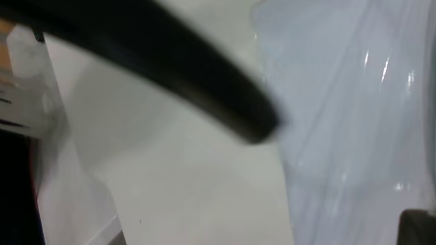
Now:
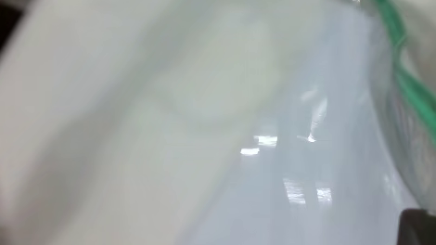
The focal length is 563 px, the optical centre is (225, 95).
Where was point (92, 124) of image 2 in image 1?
out of view
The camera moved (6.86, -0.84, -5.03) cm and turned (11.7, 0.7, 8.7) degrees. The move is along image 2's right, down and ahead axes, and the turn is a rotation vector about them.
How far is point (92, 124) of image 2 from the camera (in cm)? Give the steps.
Same point in image 1: out of view, so can't triangulate
Estimated depth ≈ 55.6 cm
